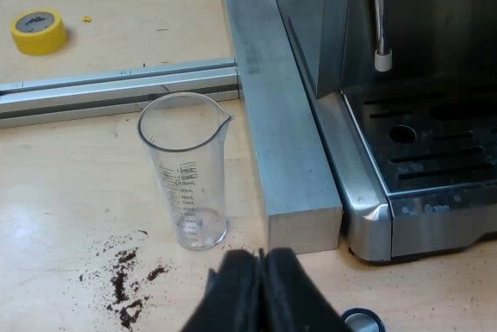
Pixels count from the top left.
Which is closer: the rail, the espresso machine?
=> the espresso machine
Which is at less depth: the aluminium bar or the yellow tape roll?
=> the aluminium bar
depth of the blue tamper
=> 32.3 cm
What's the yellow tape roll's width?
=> 5.3 cm
